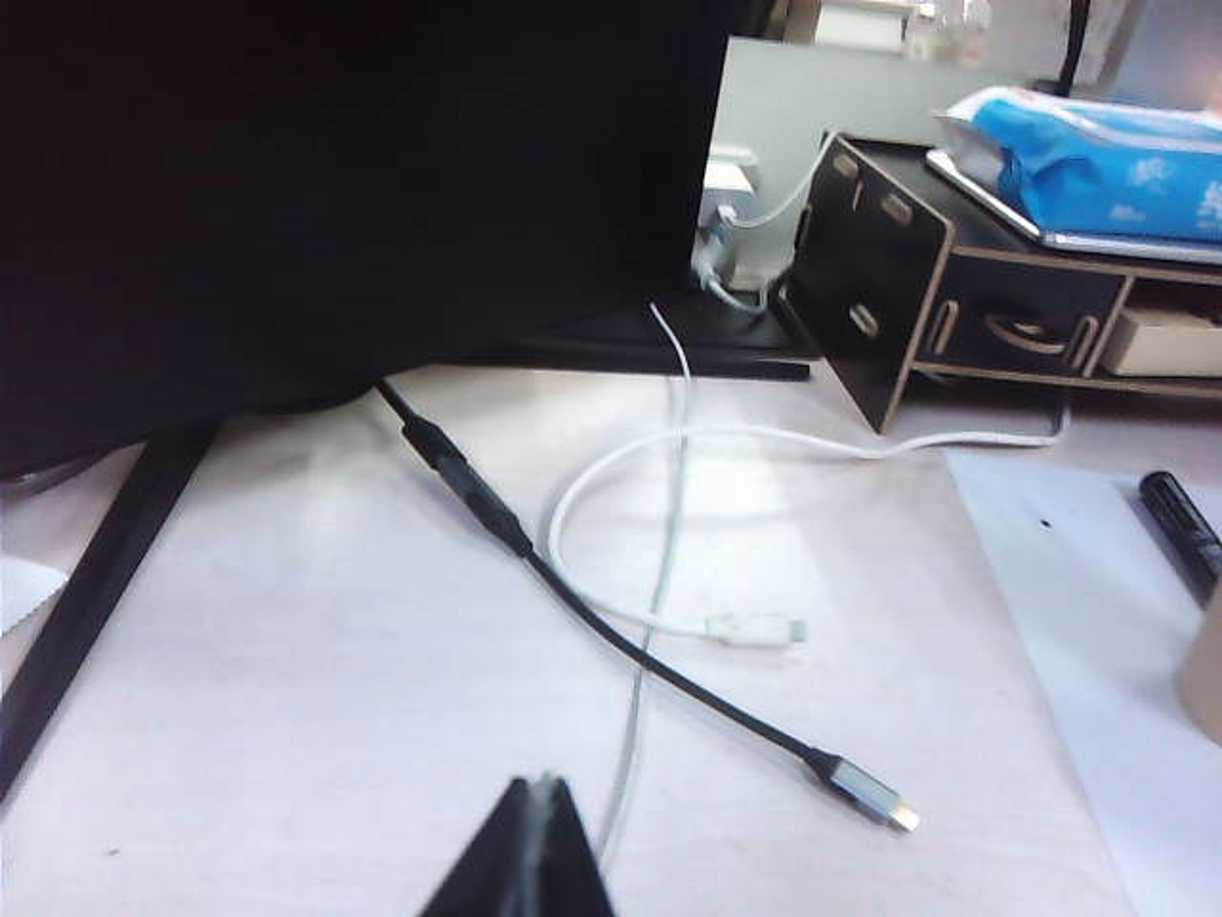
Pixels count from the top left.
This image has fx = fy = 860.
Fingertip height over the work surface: 14.9 centimeters
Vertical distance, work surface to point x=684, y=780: 0.0 centimeters
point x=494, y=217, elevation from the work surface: 11.1 centimeters
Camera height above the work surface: 23.2 centimeters
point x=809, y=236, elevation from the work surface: 5.8 centimeters
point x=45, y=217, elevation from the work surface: 13.3 centimeters
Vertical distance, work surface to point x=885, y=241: 9.2 centimeters
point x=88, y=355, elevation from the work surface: 8.4 centimeters
